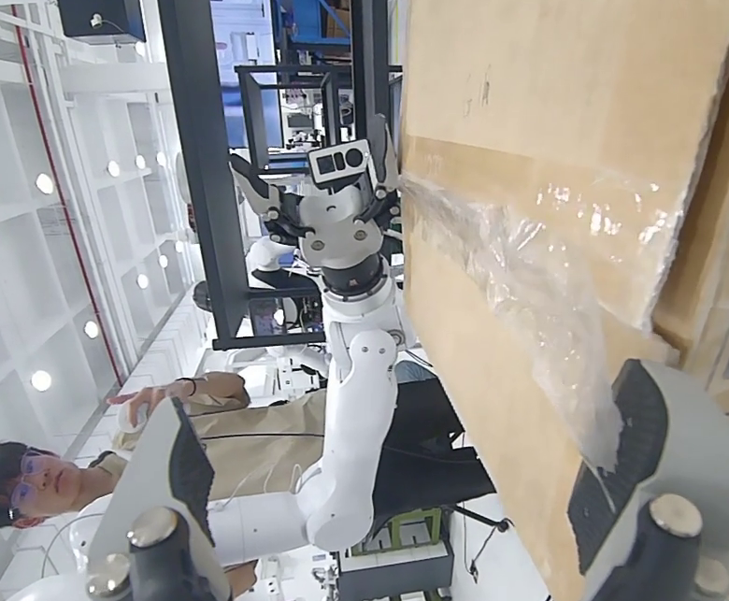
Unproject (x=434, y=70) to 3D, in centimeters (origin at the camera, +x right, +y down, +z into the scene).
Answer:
(3.9, -12.8, 26.4)

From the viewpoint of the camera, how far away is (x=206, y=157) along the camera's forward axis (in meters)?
0.871

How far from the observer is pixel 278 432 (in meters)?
1.036

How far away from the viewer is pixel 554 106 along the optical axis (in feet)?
0.431

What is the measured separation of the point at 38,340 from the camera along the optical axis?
14.786 ft

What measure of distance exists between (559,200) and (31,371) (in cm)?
536.0

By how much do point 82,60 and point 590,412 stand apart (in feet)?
18.660

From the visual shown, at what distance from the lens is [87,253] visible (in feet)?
16.237

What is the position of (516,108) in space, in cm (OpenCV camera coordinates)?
(5.2, -6.6, 15.8)

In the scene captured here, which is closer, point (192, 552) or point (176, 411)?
point (192, 552)

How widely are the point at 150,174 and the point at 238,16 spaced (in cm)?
276.2

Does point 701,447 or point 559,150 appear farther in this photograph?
point 559,150

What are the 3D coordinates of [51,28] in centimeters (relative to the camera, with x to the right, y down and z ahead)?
(-273.8, -236.2, 429.9)

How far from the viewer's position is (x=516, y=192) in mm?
163

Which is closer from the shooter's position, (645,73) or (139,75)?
(645,73)

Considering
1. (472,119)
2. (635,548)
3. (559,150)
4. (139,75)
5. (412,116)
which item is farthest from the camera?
(139,75)

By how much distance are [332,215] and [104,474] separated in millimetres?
1079

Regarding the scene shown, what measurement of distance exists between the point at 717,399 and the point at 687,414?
0.112 ft

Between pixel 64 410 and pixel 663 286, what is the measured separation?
5663 mm

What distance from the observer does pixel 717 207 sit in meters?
0.081

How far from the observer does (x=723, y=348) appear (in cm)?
9.2

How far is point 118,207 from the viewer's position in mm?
5485

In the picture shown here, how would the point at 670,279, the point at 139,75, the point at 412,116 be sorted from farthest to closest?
the point at 139,75 > the point at 412,116 > the point at 670,279
